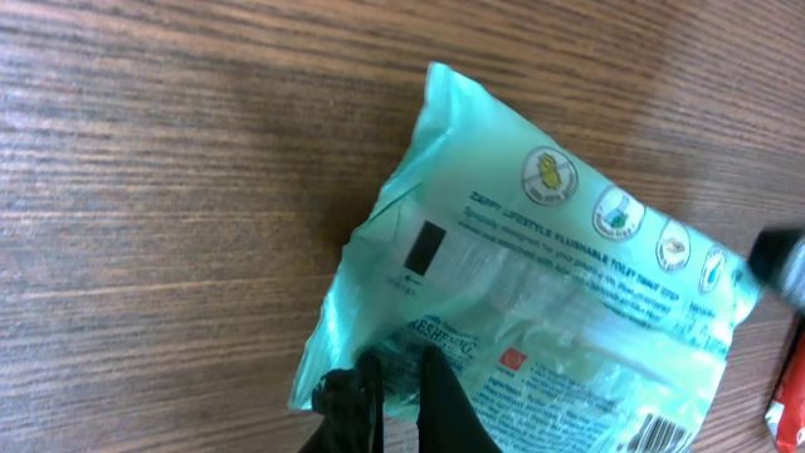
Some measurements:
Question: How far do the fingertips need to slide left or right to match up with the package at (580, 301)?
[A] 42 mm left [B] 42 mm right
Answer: B

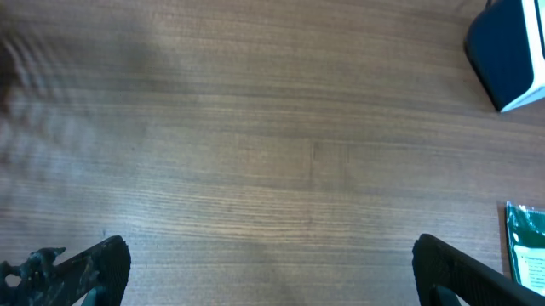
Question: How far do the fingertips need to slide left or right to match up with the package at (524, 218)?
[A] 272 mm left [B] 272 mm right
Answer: B

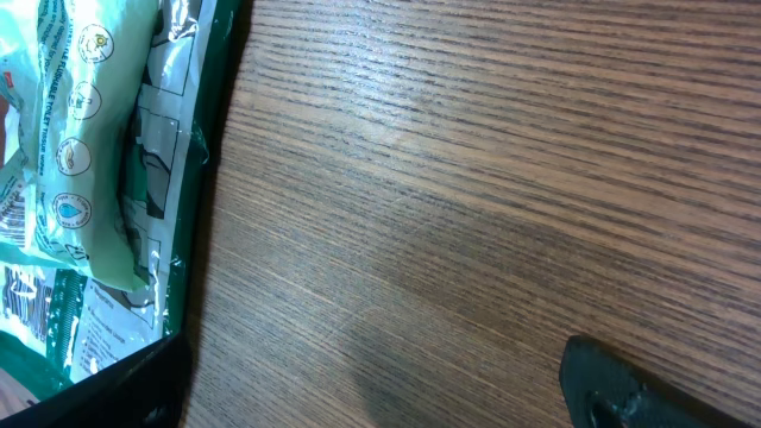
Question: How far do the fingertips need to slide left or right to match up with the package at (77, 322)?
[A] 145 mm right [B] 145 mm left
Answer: B

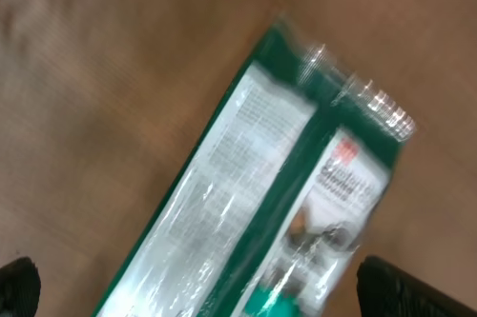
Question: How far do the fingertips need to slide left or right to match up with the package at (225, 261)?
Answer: 15 mm right

